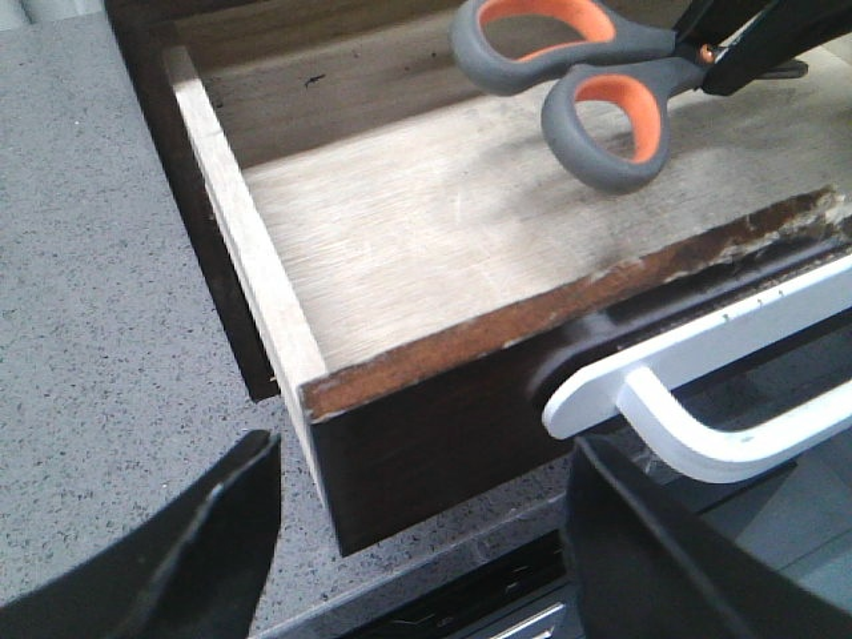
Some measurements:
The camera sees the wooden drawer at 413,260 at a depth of 25.2 cm.
